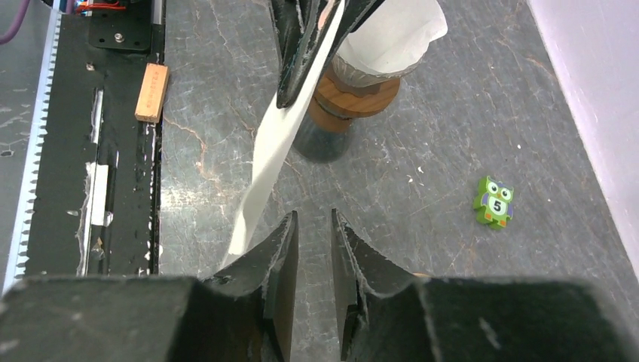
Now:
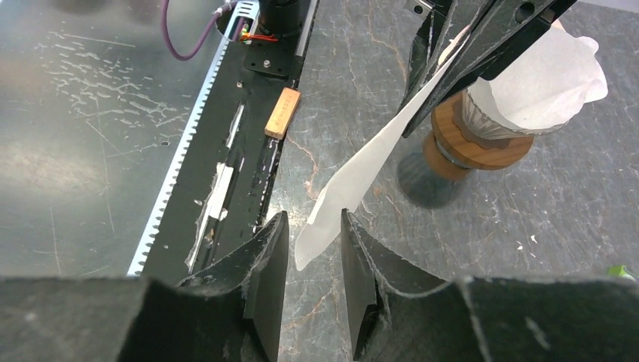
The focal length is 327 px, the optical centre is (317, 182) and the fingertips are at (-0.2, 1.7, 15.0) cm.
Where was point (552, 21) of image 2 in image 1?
out of view
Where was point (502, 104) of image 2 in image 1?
[367, 51]
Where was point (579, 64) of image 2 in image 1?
[422, 4]
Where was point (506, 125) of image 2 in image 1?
[369, 72]
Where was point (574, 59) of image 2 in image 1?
[418, 0]
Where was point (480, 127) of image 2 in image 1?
[349, 77]
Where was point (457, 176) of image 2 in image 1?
[341, 127]
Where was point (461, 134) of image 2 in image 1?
[335, 86]
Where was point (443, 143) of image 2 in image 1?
[320, 98]
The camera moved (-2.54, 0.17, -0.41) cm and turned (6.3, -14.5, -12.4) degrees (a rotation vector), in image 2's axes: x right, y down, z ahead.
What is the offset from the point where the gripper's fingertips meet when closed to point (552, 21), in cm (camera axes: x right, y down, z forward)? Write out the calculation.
Match in image 1: out of view, so can't triangulate
Depth by eye ≈ 17.8 cm
Right of the camera ≈ 12.9 cm
Down from the camera ≈ -8.9 cm
From the fingertips = (right, down, depth) - fingertips = (12.9, -8.9, 17.8) - (-0.2, 1.7, 15.0) = (13.1, -10.6, 2.8) cm
Between the fingers? no
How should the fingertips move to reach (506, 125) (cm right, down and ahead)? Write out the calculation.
Match in image 1: (369, 72)
Lens distortion: small
With the camera's turn undone = (369, 72) rotated by (-6.3, 14.5, 12.4) degrees = (476, 127)
Disparity in x = 476 - 506 = -30 px
Pixels from centre = 476 - 317 = 159 px
Depth = (focal length × move right - pixels from centre × move ahead) / disparity = (327 × (-2.54) - 159 × (-0.41)) / (-30) = (-830.58 - (-65.19)) / (-30) = -765.39 / (-30) = 25.5 cm
Right of the camera = (x - centre x) × depth / focal length = (506 - 317) × 25.5 / 327 = 14.7 cm
Down from the camera = (y - centre y) × depth / focal length = (125 - 182) × 25.5 / 327 = -4.4 cm
From the fingertips = (right, down, depth) - fingertips = (14.7, -4.4, 25.5) - (-0.2, 1.7, 15.0) = (14.9, -6.1, 10.5) cm
Between the fingers? no
